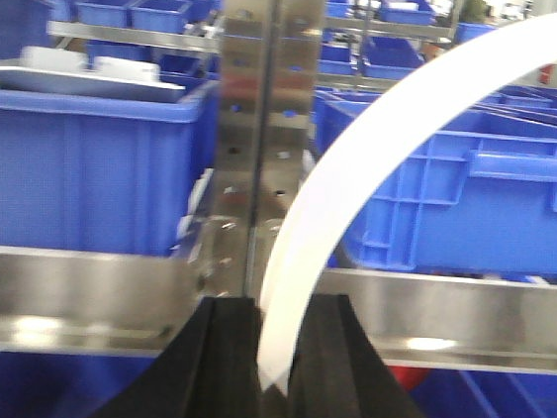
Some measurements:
Prompt: At which pixel can you see a slim white curved PVC pipe, and how far away, in centimetres?
Response: column 356, row 181, 9.4 centimeters

